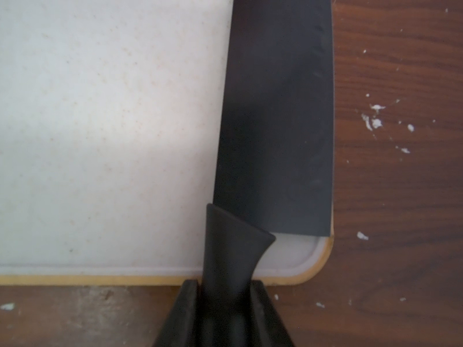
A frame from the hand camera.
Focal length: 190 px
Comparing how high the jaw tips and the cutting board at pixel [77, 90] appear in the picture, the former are lower.
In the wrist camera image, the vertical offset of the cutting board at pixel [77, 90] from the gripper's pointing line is 0.08 m up.
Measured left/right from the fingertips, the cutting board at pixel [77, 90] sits 0.08 m to the left.
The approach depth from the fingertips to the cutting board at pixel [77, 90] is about 0.05 m.
